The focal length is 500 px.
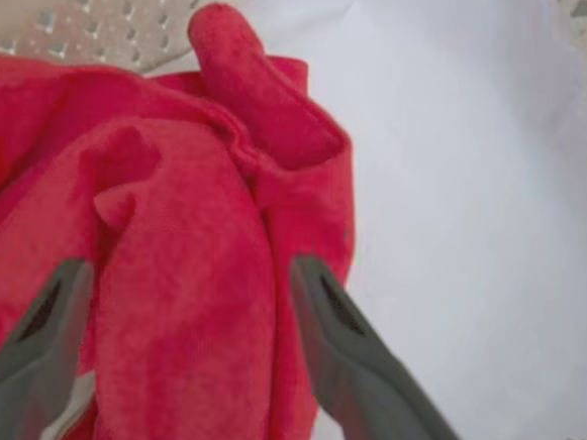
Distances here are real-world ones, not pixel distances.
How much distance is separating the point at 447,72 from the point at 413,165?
3.6 cm

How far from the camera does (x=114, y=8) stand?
15.8 centimetres

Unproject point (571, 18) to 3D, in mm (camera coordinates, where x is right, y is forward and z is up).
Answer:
(89, 181, 66)

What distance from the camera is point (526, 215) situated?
0.654ft

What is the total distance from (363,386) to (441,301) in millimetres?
123

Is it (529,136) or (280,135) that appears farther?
(529,136)

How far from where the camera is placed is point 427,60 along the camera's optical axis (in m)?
0.20

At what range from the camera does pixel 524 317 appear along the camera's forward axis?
7.69 inches

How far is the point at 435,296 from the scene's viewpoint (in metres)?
0.19

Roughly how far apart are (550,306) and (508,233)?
29 millimetres

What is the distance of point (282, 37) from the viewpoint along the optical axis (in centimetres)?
18.9

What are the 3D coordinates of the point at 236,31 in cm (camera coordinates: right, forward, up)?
(-1.7, 15.3, 5.9)

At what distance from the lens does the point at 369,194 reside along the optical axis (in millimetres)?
192

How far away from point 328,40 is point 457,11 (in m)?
0.04

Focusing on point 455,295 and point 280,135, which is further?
point 455,295

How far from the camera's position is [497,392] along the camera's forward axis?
0.19 m

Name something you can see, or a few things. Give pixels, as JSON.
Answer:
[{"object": "red clothing", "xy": [163, 248]}]
